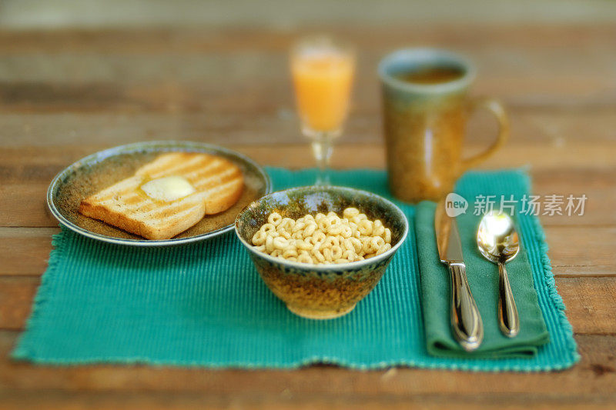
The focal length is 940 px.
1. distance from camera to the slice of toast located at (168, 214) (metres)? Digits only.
0.869
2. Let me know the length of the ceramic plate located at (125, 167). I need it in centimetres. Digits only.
22.2
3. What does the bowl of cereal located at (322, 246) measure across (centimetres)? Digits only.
13.0
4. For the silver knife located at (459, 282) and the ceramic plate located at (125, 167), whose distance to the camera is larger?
ceramic plate
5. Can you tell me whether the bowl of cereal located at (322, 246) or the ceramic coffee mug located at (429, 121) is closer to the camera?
bowl of cereal
